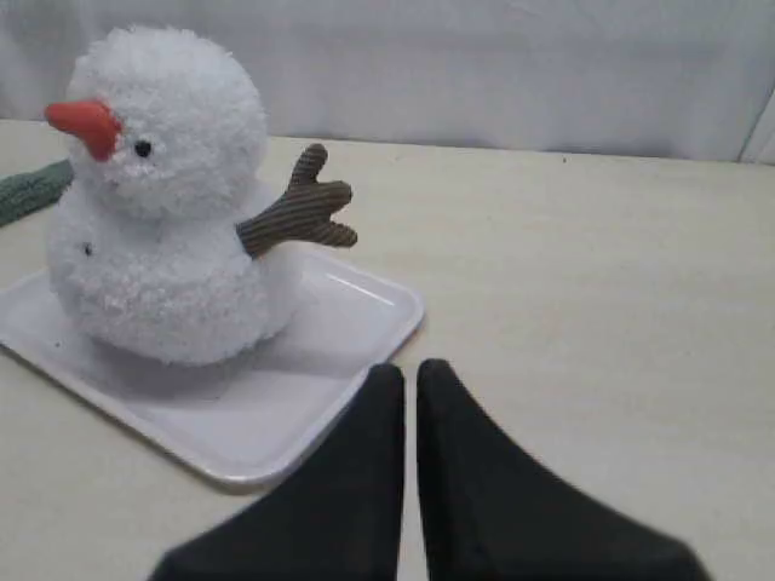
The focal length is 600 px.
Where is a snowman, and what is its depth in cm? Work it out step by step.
Pixel: (159, 206)
Endpoints: (66, 102), (284, 322)
Apparent size = √((284 - 66)² + (322 - 102)²) = 310 px
Real size ≈ 17.1 cm
Depth = focal length · real size / apparent size = 600 · 17.1 / 310 = 33.1 cm
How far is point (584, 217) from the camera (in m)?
0.57
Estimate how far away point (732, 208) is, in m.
0.59
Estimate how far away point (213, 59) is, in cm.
31.3
